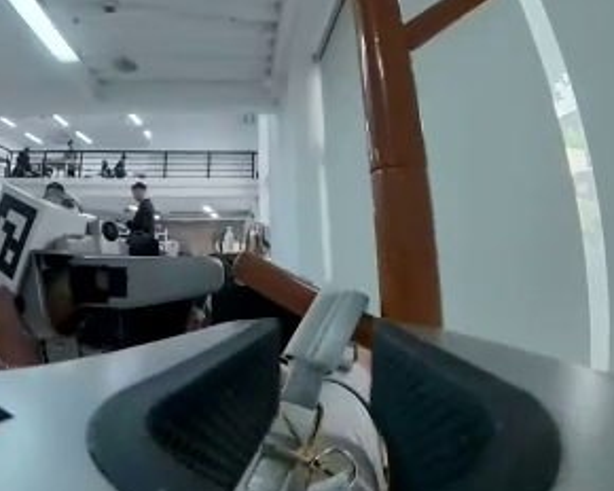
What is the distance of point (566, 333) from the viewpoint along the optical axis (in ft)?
1.56

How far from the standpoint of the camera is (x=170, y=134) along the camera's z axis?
3.14 m

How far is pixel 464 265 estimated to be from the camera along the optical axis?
0.77 meters

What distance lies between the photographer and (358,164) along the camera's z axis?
4.932 ft

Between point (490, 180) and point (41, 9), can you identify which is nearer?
point (490, 180)

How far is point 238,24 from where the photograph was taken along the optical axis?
6.722ft

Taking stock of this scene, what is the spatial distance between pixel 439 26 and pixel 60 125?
4.23 meters

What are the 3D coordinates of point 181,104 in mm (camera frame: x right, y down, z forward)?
(-1280, -1348, 2852)

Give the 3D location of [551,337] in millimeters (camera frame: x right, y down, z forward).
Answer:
(441, 192, 511)

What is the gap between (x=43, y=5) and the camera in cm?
123.5

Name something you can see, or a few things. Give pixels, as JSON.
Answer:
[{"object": "white buckled strap", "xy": [308, 439]}]

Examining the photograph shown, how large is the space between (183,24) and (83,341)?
261.3cm

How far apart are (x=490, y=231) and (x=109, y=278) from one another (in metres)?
0.71

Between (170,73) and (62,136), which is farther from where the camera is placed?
(62,136)

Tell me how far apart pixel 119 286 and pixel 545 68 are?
2.218 feet

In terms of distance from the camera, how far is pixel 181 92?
2835mm

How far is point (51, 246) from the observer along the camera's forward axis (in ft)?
0.64

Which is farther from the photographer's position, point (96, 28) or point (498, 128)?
point (96, 28)
